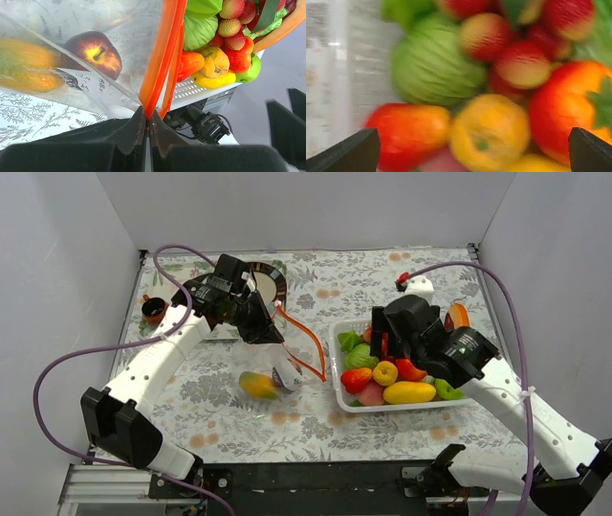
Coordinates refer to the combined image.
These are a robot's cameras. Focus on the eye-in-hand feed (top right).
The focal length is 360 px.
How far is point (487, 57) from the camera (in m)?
0.270
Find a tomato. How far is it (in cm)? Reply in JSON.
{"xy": [581, 107], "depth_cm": 24.2}
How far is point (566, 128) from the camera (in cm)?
24.4
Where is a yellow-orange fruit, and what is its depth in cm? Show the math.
Location: (489, 133)
Endpoints: (461, 162), (519, 105)
Size in pixels = √((519 - 461)² + (162 - 105)²) = 81 px
Physical size ≈ 6.1 cm
Distance = focal length × physical size / size in pixels = 360 × 6.1 / 81 = 27.1 cm
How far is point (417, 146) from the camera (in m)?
0.281
